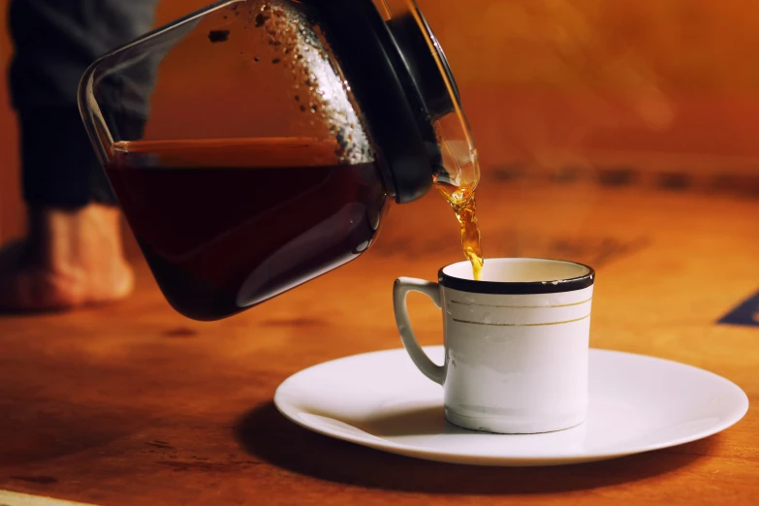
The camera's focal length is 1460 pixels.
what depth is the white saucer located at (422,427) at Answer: ~65.1 cm
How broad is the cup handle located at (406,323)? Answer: ~2.3 cm
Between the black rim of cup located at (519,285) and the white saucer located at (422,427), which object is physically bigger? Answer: the white saucer
